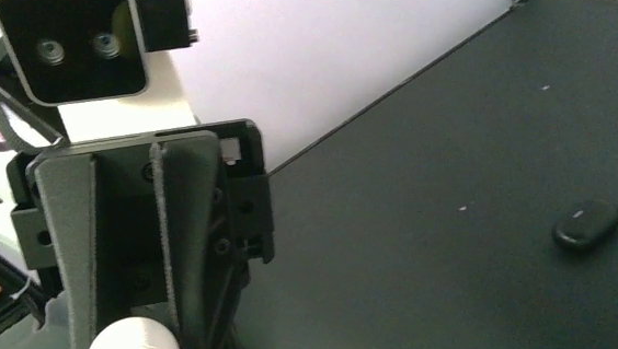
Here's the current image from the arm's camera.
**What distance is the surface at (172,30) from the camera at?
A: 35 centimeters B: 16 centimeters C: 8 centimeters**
B

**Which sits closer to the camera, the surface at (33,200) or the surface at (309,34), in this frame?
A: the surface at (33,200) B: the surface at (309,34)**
A

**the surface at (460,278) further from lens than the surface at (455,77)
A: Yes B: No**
B

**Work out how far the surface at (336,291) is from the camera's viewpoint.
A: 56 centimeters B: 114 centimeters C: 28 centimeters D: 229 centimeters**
A

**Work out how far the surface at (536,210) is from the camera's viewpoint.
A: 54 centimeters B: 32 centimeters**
A

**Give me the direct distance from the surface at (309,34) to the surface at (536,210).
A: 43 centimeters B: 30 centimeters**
A

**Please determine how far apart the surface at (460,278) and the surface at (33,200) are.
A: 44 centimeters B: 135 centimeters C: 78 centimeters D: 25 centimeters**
A

